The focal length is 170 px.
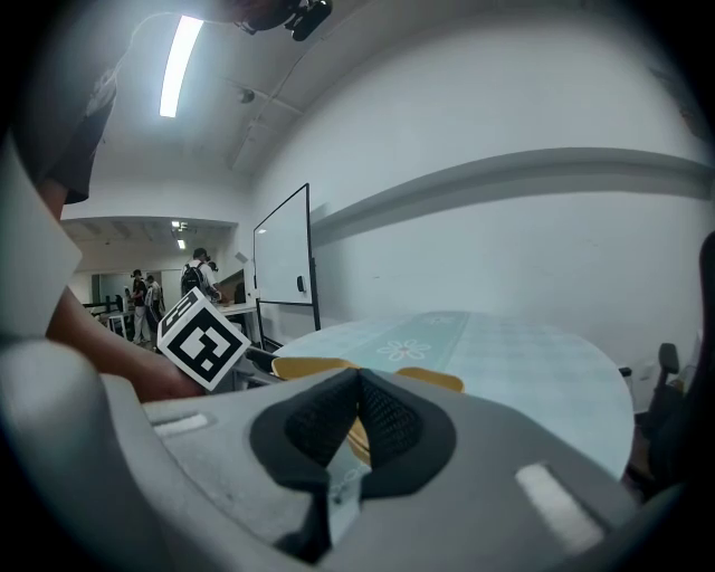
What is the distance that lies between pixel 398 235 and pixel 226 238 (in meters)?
4.25

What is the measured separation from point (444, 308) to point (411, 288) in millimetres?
233

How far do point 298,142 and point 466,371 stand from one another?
2.40 m

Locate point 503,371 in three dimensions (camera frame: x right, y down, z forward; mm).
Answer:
(314, 186, 274)

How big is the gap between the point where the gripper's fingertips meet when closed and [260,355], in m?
0.22

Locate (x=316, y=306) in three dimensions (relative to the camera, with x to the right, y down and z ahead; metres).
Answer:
(-0.284, 0.145, 1.137)

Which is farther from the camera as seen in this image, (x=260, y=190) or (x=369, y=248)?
(x=260, y=190)

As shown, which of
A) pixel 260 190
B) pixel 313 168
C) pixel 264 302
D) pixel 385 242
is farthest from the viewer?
pixel 260 190

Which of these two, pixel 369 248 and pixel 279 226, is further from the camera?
pixel 279 226

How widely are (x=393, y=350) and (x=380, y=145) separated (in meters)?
1.20

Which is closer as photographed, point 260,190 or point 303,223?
point 303,223

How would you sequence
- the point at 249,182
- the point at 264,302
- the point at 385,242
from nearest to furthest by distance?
the point at 385,242
the point at 264,302
the point at 249,182

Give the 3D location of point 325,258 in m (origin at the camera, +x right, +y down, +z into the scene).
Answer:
(-0.297, -0.248, 1.518)

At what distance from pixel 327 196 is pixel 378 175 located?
1.556 feet

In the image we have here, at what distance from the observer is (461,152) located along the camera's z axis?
2.071 ft

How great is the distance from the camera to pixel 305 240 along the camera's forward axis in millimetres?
1168

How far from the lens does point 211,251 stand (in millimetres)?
3975

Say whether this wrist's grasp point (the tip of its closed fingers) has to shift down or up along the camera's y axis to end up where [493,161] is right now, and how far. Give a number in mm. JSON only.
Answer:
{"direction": "up", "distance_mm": 656}

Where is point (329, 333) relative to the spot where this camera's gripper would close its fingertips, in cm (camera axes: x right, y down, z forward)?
(-12.4, 16.2, 63.1)

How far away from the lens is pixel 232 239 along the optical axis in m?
2.78

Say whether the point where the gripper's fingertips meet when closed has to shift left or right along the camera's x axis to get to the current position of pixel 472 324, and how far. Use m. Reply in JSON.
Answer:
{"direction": "right", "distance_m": 0.485}

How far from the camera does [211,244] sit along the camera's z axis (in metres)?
3.96

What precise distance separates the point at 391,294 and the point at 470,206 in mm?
723

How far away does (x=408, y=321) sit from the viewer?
81.5 centimetres

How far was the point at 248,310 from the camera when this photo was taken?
6.749 feet

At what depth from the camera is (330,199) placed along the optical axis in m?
1.23

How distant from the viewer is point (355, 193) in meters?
1.07
